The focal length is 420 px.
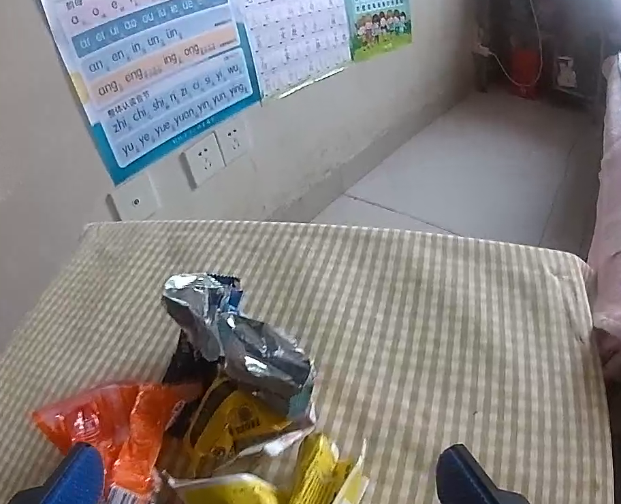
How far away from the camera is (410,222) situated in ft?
3.81

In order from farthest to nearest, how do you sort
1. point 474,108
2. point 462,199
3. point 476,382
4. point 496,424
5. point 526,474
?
point 474,108 > point 462,199 > point 476,382 > point 496,424 > point 526,474

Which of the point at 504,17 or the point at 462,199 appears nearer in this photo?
the point at 462,199

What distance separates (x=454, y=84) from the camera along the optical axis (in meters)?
1.77

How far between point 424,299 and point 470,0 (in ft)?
6.55

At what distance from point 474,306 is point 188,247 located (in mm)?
275

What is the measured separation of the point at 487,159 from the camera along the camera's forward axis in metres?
1.42

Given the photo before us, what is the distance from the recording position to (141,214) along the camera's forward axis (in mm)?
756

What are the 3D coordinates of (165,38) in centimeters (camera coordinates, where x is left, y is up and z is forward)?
(24.9, 40.7, 66.8)

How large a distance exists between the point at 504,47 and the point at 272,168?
1.66 meters

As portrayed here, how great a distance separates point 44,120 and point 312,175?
73.5 centimetres

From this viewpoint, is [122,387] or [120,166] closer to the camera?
[122,387]

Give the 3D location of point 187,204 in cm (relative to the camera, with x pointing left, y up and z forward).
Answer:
(25.2, 10.5, 84.5)

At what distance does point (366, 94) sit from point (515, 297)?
3.497ft

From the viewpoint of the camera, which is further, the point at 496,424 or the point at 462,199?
the point at 462,199

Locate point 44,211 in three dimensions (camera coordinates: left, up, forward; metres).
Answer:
(0.432, 0.087, 0.592)

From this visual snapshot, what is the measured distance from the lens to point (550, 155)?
143.7 centimetres

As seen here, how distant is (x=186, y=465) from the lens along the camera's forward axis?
227 millimetres

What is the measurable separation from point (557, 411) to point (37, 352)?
0.44 metres

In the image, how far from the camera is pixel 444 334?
0.30 m

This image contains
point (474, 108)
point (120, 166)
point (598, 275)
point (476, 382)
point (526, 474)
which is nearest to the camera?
point (526, 474)

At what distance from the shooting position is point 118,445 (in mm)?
211

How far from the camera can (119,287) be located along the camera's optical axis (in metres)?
0.38
